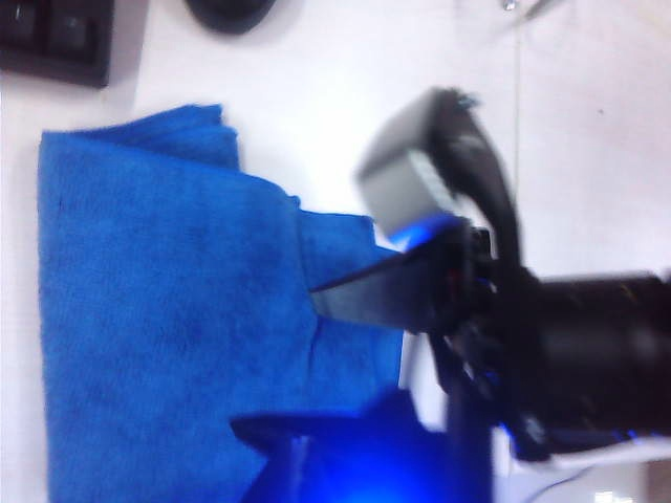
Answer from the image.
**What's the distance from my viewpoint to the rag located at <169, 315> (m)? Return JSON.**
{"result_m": 0.220}

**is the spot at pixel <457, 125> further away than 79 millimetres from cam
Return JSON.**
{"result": true}

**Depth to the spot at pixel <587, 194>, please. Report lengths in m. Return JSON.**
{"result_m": 0.401}

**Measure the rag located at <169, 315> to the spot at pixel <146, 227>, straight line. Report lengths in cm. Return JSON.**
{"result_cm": 4.2}

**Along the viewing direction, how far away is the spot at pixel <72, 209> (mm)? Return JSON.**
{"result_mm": 206}

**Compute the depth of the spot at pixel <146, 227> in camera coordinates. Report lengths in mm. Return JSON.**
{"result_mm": 216}

